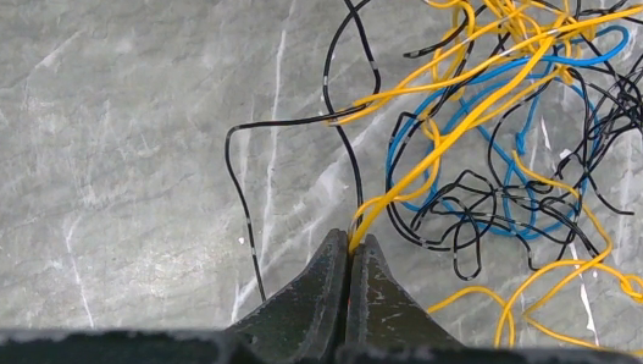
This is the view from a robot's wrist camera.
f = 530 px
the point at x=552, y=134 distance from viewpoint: 26cm
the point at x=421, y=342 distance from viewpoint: 7cm
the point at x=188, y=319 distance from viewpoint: 23cm
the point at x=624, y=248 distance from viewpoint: 25cm
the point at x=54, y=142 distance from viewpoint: 23cm
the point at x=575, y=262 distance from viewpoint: 25cm
